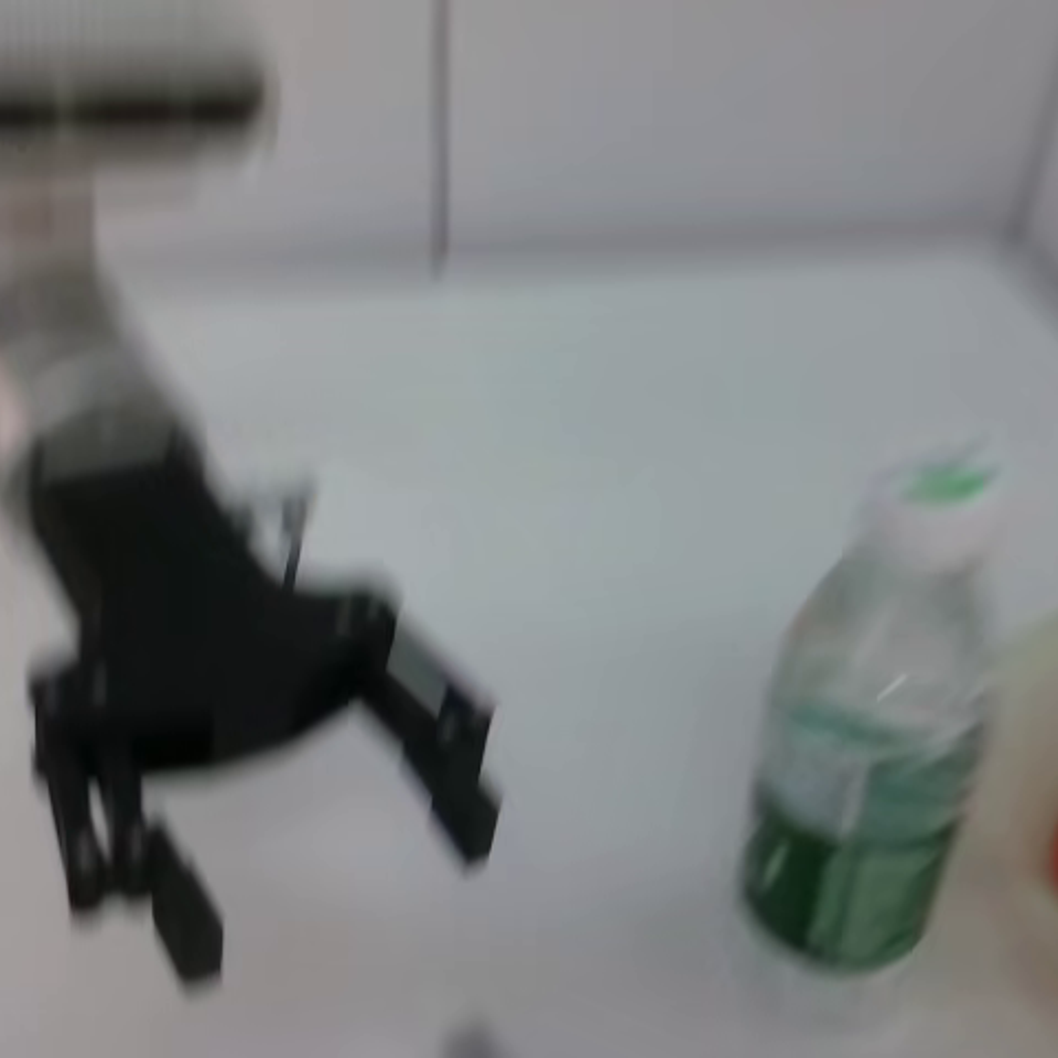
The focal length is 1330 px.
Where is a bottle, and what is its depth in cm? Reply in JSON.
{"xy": [876, 721], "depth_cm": 34.0}
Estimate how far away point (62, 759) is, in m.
0.31
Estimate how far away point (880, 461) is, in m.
0.64
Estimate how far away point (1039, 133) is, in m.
0.80
